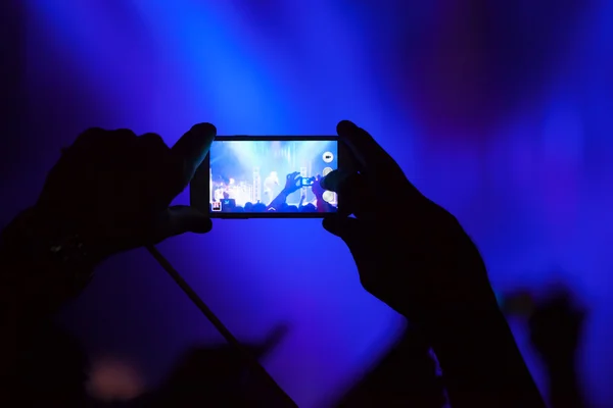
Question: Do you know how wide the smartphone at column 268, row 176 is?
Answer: That'd be about 6.6 centimeters.

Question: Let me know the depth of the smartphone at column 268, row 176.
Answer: I'd estimate 43.3 centimeters.

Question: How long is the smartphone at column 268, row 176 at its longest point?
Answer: Probably 12.3 centimeters.

